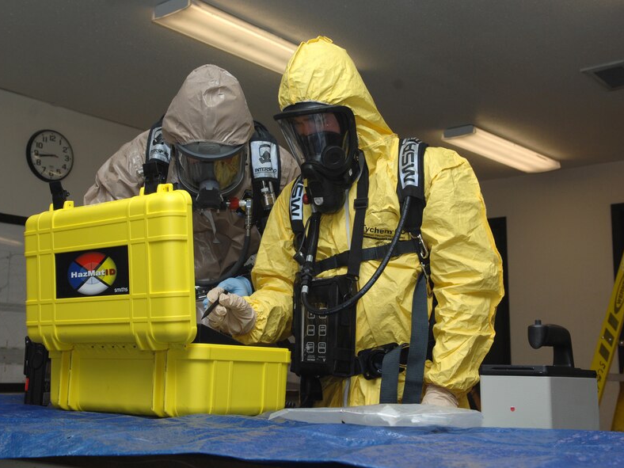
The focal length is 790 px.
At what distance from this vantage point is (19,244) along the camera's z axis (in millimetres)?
5247

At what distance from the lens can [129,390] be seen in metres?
1.80

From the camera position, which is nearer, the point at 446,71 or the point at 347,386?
the point at 347,386

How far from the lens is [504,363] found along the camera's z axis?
22.9 feet

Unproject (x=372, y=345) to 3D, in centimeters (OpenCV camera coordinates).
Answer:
(15, 29, 201)

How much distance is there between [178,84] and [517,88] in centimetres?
211

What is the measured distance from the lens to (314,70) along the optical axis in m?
2.13

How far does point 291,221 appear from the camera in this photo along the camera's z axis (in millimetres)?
2199

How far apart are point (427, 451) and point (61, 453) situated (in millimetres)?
617

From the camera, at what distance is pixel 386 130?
2.22m

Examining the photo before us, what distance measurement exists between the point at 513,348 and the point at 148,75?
4042mm

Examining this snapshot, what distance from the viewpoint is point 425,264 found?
2024 mm

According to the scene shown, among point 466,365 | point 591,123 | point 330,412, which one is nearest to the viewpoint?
point 330,412

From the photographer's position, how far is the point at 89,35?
4218 mm

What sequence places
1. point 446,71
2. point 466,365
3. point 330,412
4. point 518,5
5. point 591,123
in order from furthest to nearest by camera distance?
point 591,123 > point 446,71 > point 518,5 > point 466,365 > point 330,412

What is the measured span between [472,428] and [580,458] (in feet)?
1.31

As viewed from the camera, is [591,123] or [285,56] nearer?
[285,56]

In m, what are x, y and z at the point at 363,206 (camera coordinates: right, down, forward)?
(0.13, -0.07, 2.06)

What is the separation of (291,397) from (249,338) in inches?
14.6

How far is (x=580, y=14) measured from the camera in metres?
3.84

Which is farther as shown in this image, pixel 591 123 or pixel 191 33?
pixel 591 123

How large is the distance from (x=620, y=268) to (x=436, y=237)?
3285mm

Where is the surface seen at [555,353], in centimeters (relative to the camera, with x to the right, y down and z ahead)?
(54, 26, 174)
